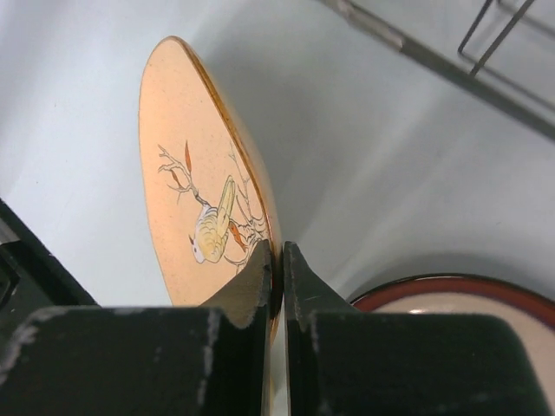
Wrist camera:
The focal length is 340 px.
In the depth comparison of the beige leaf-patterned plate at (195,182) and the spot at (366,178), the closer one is the beige leaf-patterned plate at (195,182).
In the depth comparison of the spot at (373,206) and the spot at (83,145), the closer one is the spot at (373,206).
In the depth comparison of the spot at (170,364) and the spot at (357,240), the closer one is the spot at (170,364).
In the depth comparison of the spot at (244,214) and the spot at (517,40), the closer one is the spot at (244,214).
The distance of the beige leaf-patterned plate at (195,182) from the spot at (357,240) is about 4.7 inches.
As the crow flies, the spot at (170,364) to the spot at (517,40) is 9.7 inches.
